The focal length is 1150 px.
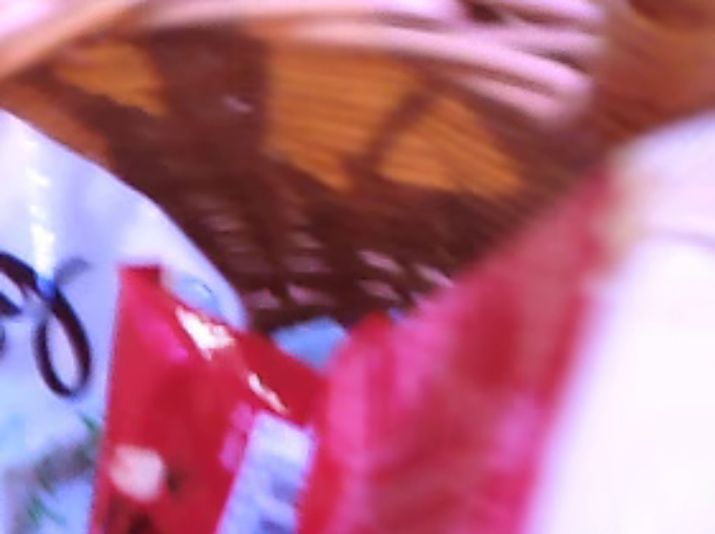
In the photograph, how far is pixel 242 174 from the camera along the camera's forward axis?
20.0cm

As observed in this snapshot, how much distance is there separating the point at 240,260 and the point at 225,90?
4.2cm

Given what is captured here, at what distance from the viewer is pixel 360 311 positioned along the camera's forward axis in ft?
0.74

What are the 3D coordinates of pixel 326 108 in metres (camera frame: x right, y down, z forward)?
(-0.005, -0.025, 0.183)

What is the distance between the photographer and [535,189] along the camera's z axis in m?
0.18

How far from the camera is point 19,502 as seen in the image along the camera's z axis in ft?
0.49

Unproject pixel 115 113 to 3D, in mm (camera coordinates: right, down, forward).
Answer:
(-38, -24, 187)

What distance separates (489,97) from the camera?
166 millimetres

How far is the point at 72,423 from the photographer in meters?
0.16

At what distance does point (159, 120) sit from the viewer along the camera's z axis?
19.0 cm

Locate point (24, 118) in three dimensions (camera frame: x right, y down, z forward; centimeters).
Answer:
(-5.0, -2.2, 18.1)

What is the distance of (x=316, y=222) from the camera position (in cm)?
20.7

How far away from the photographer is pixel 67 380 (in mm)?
159
